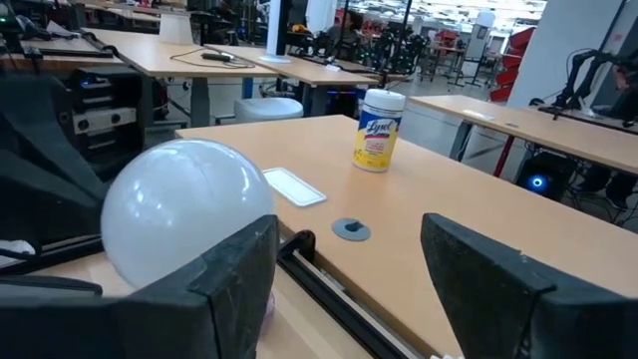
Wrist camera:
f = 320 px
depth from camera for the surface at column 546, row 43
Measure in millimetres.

4516 millimetres

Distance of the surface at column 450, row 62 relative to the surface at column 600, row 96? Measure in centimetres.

285.0 centimetres

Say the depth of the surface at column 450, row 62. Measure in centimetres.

532.9 centimetres

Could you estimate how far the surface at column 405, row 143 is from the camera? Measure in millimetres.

1183 millimetres

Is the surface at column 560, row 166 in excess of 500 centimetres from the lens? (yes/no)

no

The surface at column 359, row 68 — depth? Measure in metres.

3.152 metres

